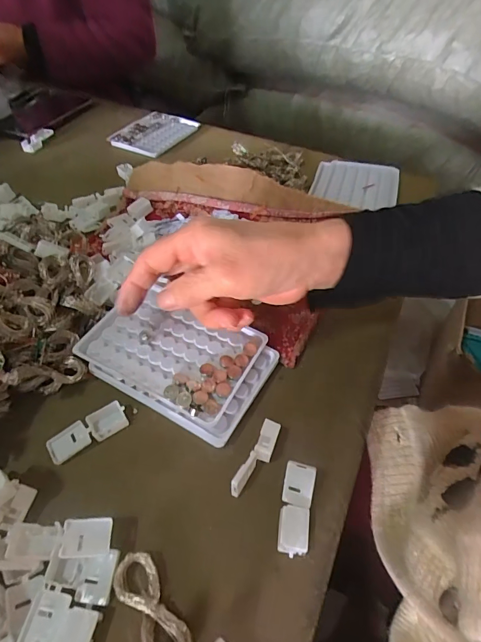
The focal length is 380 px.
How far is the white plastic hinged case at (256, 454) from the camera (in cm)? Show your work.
Edges: (276, 422), (235, 498)
Real span ≈ 5.9 cm
Span in pixels = √((276 - 235)² + (498 - 422)²) = 86 px
Depth = focal length · real span / span in pixels = 380 · 5.9 / 86 = 26.1 cm
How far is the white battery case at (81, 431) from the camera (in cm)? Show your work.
Edges: (49, 454), (124, 411)
Real span ≈ 6.3 cm
Span in pixels = √((124 - 49)² + (454 - 411)²) = 86 px
Depth = focal length · real span / span in pixels = 380 · 6.3 / 86 = 27.8 cm
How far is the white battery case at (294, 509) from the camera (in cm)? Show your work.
Edges: (301, 463), (290, 558)
Real span ≈ 6.1 cm
Span in pixels = √((301 - 290)² + (558 - 463)²) = 96 px
Depth = focal length · real span / span in pixels = 380 · 6.1 / 96 = 24.1 cm
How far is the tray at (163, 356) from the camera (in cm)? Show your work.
Edges: (107, 313), (254, 400)
Real span ≈ 14.0 cm
Span in pixels = √((254 - 107)² + (400 - 313)²) = 171 px
Depth = focal length · real span / span in pixels = 380 · 14.0 / 171 = 31.1 cm
